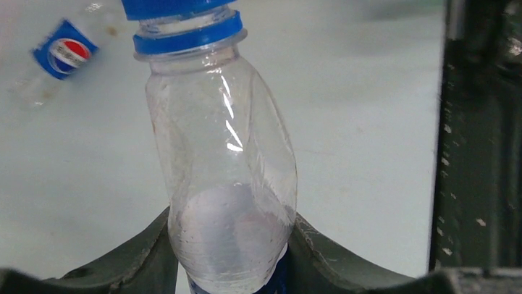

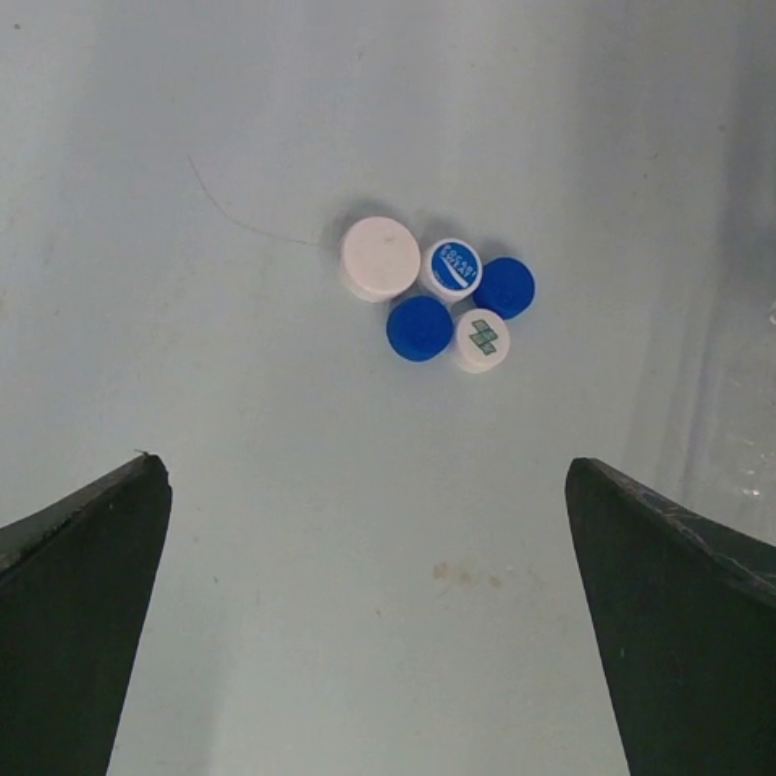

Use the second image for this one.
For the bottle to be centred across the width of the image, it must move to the left.
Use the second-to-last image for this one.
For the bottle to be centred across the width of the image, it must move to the right.
